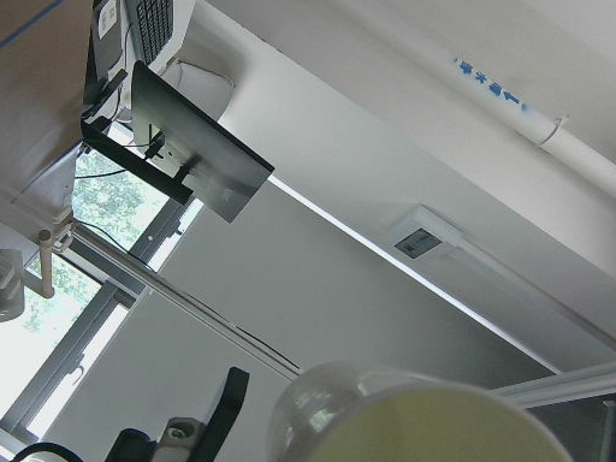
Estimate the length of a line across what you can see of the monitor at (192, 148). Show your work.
Actual size ≈ 31.0 cm
Endpoints: (131, 100), (251, 195)
Size in the image = sqrt((251 - 131)^2 + (195 - 100)^2) = 153 px
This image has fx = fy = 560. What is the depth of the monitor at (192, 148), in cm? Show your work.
Distance = focal length * actual size / size in the image = 560 * 31.0 / 153 = 113.5 cm
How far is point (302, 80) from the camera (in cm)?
236.8
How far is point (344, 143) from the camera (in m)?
2.524
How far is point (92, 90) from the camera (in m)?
1.176
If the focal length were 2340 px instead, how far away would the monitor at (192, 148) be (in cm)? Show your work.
Distance = focal length * actual size / size in the image = 2340 * 31.0 / 153 = 474.1 cm
